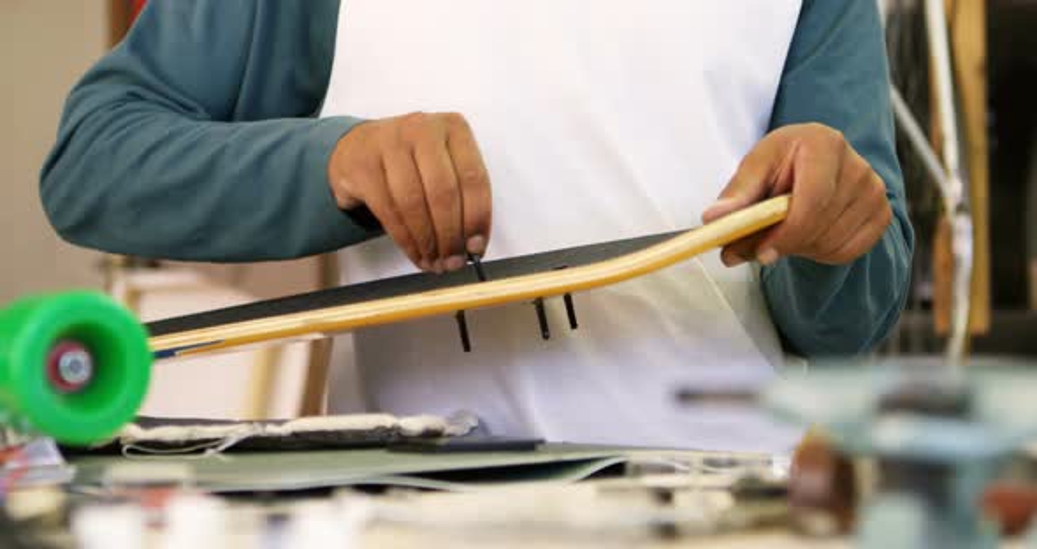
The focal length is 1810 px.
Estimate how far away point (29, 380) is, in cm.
93.1
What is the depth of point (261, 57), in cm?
158.5
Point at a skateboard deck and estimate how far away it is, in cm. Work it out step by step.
Pixel: (452, 291)
Edges: (152, 344), (784, 217)
Size in pixels = sqrt((784 - 152)**2 + (344 - 217)**2) = 645 px
Real size ~ 43.0 cm
Distance = focal length * real size / size in pixels = 1810 * 43.0 / 645 = 120.7 cm
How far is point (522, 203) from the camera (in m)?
1.560
